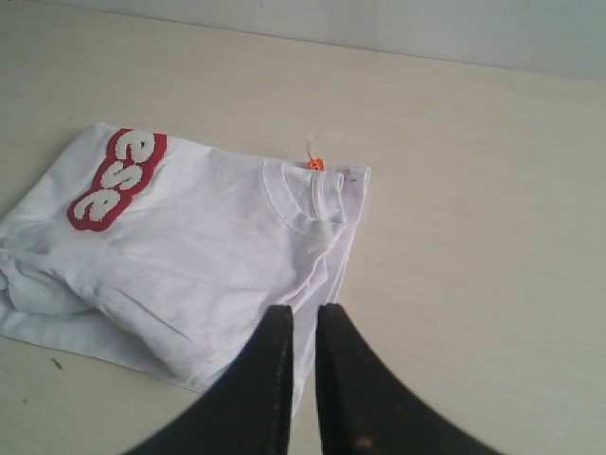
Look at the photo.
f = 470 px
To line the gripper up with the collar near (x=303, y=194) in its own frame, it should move 0.4 centimetres right and 6.6 centimetres down.
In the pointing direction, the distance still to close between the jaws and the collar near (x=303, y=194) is 31.5 centimetres.
